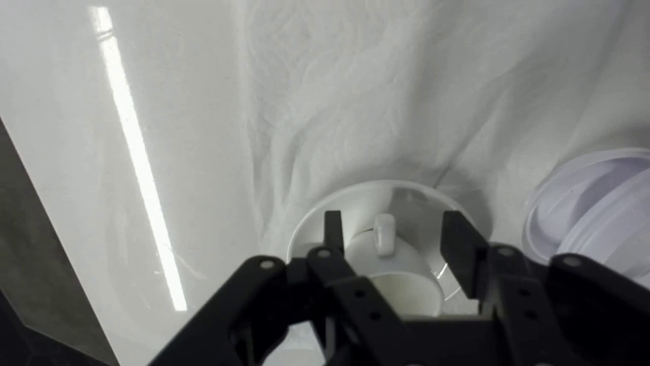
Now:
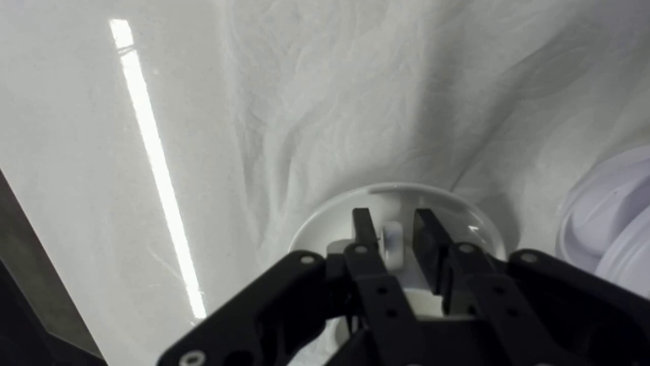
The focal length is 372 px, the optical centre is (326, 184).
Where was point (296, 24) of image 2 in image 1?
[305, 42]
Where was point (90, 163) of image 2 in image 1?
[110, 159]
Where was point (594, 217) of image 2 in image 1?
[555, 211]
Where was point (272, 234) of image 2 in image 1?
[275, 224]
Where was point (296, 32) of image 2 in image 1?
[304, 49]
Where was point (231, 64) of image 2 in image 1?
[245, 74]
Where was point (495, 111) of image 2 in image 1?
[474, 120]
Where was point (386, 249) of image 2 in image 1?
[379, 238]
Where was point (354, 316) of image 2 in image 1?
on the gripper
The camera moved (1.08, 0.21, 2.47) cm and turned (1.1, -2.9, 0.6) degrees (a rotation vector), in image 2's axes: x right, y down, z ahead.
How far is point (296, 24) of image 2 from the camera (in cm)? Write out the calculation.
In image 1: (305, 42)
Lens distortion: small
Without the rotation = (305, 42) rotated by (-1.1, 2.9, -0.6) degrees = (322, 50)
Shift in x = 322 - 296 = 26 px
Pixels from centre = 322 - 326 = -4 px
Depth = (focal length · move right - pixels from centre · move ahead) / shift = (372 · 1.08 - (-4) · 2.47) / 26 = (401.76 - (-9.88)) / 26 = 411.64 / 26 = 15.8 cm
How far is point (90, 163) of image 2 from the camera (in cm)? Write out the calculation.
In image 1: (110, 159)
Lens distortion: small
Without the rotation = (110, 159) rotated by (-1.1, 2.9, -0.6) degrees = (134, 169)
Shift in x = 134 - 90 = 44 px
Pixels from centre = 134 - 326 = -192 px
Depth = (focal length · move right - pixels from centre · move ahead) / shift = (372 · 1.08 - (-192) · 2.47) / 44 = (401.76 - (-474.24)) / 44 = 876 / 44 = 19.9 cm
